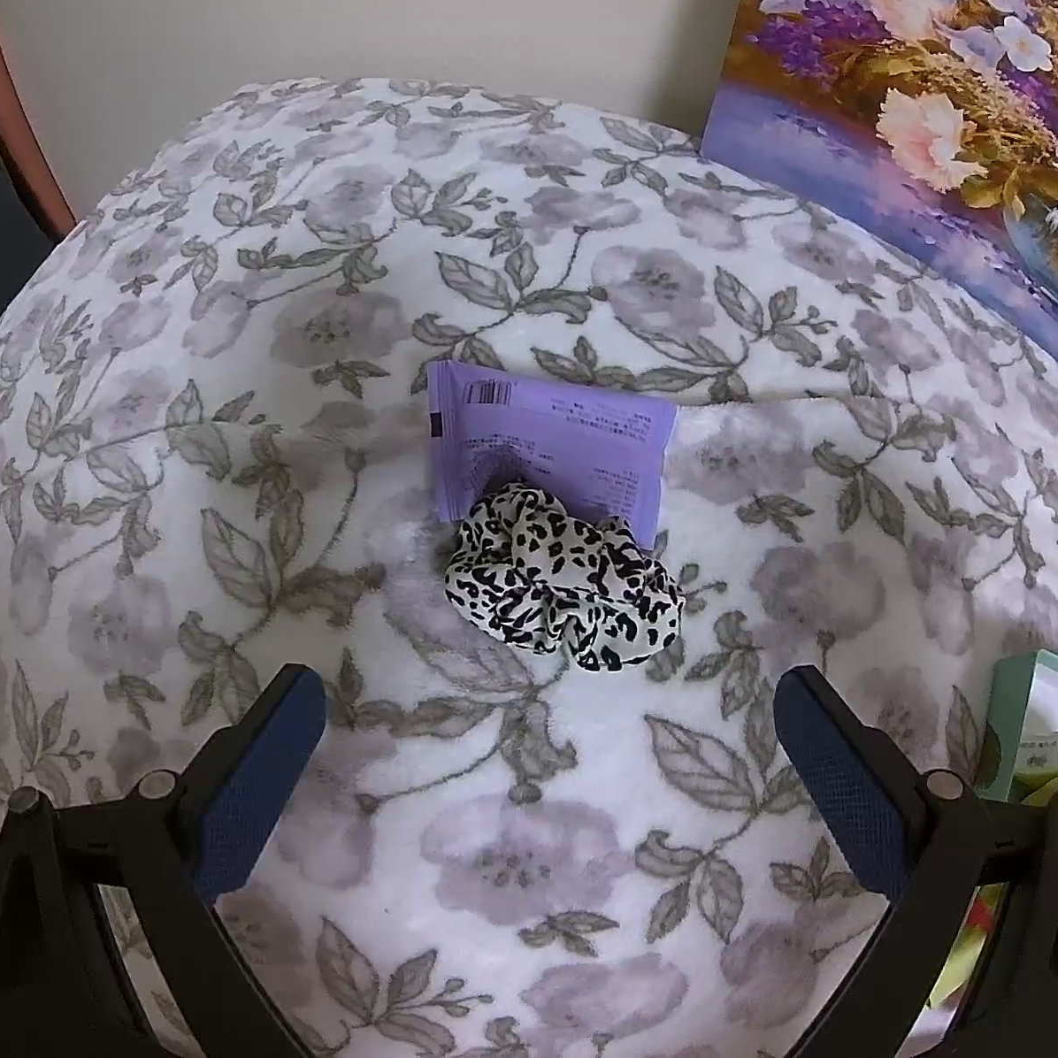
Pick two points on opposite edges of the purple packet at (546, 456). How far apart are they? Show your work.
Physical size ≈ 9.6 cm
Edges: (429, 437), (661, 476)
Size in the image = √((661 − 429)² + (476 − 437)²) = 235 px
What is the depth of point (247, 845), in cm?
6.8
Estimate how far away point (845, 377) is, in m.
0.261
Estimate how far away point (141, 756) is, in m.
0.177
